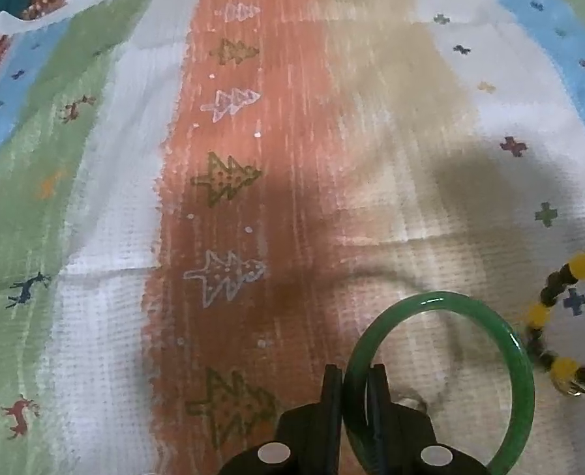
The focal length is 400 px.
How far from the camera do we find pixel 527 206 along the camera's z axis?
0.701 ft

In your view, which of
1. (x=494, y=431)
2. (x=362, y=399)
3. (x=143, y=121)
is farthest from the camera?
(x=143, y=121)

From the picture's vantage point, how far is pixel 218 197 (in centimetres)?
23.3

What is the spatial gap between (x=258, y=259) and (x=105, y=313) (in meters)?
0.090

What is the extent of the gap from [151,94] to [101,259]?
0.142 m

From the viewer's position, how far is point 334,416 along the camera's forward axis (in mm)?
88

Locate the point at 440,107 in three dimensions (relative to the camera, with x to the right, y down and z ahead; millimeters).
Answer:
(101, -94, 259)

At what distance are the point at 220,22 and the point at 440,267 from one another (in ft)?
0.963

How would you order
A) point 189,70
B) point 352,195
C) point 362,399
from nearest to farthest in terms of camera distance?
point 362,399 < point 352,195 < point 189,70

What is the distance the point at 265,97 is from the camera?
0.275 metres

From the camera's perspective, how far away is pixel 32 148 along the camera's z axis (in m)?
0.284

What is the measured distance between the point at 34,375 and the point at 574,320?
0.308 meters

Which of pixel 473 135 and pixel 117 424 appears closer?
pixel 117 424

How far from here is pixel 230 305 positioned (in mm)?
198

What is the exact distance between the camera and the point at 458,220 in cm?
21.4

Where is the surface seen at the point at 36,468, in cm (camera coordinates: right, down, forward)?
(-14.9, 11.9, 16.2)

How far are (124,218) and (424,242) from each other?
0.177 m

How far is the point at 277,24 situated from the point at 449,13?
165mm

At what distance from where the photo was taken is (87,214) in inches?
9.34

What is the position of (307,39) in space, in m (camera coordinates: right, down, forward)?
(0.007, -0.167, 0.308)

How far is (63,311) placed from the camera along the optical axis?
20.4 cm

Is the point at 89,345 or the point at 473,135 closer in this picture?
the point at 89,345

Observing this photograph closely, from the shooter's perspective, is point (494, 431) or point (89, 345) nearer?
point (494, 431)
